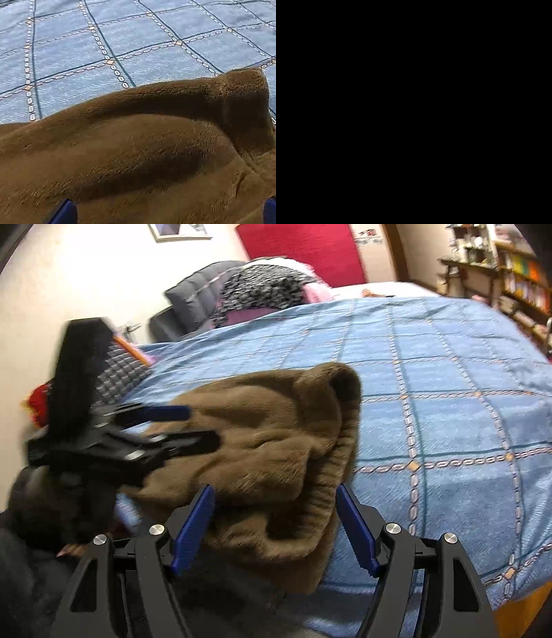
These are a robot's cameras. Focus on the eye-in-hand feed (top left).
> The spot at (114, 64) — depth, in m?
0.358 metres
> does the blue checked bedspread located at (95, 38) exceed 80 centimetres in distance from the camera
No
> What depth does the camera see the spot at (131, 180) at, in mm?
138 millimetres
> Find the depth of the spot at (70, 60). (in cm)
36.6 centimetres
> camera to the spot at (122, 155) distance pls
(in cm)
14.6 centimetres
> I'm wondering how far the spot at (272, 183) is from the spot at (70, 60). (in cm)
32.9 centimetres
